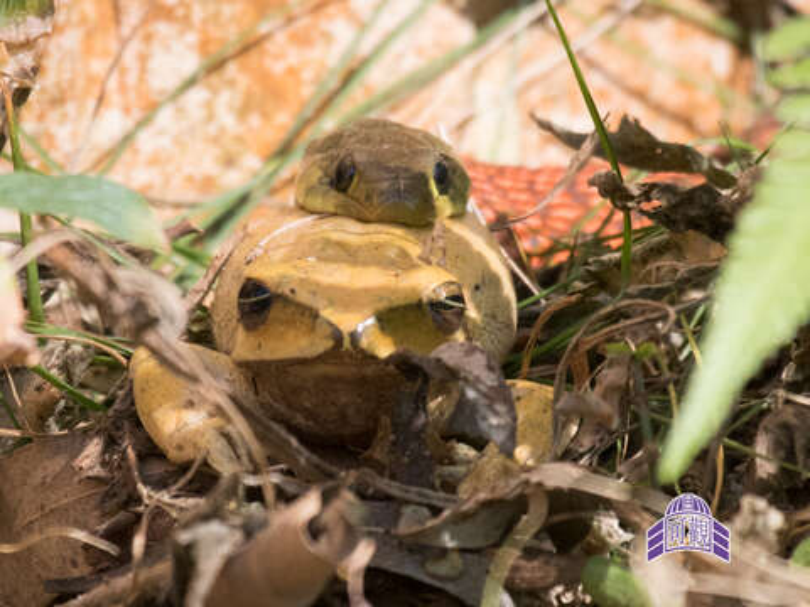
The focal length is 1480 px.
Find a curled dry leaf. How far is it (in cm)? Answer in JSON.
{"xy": [647, 150], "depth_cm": 31.4}
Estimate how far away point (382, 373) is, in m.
0.259
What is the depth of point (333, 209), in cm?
30.6
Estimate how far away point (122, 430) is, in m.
0.288
